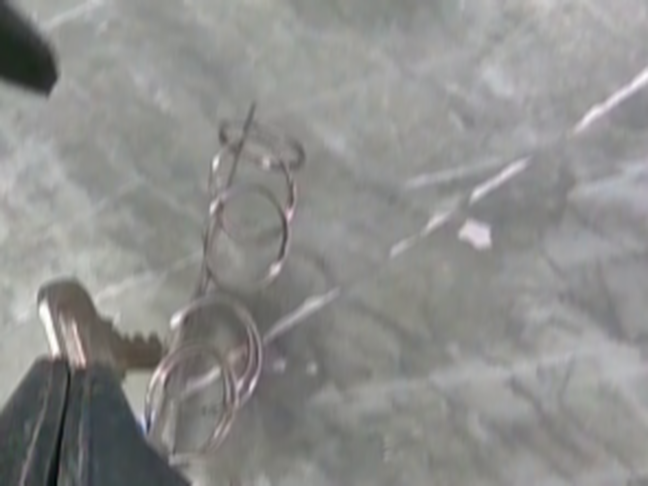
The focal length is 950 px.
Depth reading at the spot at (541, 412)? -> Around 0.24 meters.
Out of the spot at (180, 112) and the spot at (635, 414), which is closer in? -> The spot at (635, 414).
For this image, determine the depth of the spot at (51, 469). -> Around 0.09 meters.
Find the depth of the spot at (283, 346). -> Around 0.26 meters.
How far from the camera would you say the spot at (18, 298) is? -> Around 0.29 meters.
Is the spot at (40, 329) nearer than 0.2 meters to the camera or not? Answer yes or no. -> No.
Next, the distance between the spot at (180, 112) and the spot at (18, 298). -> Around 0.08 meters.
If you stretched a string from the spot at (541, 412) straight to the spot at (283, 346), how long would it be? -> Around 0.07 meters.
